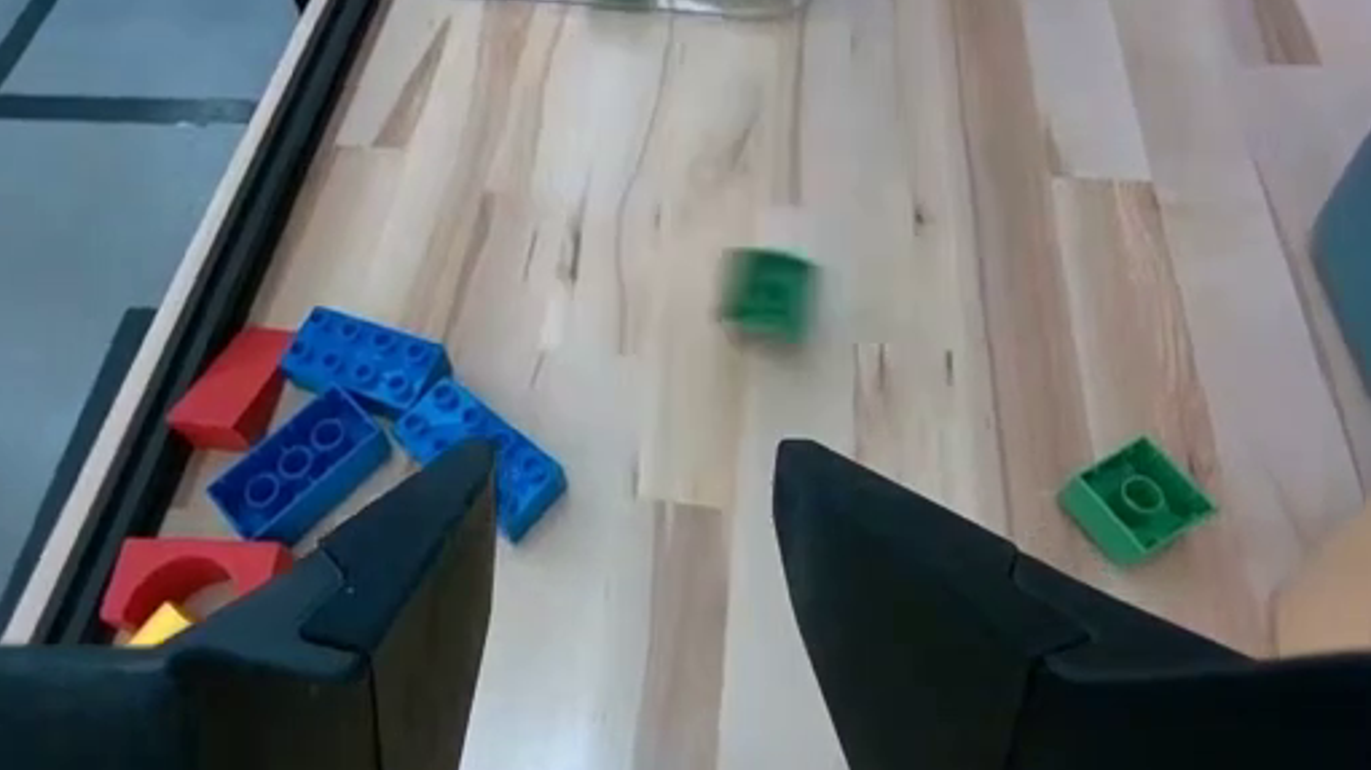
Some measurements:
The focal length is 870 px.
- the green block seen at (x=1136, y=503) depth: 29.9 centimetres
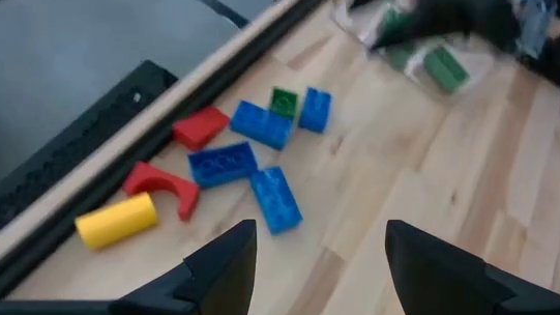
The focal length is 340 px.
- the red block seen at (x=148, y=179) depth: 30.5 centimetres
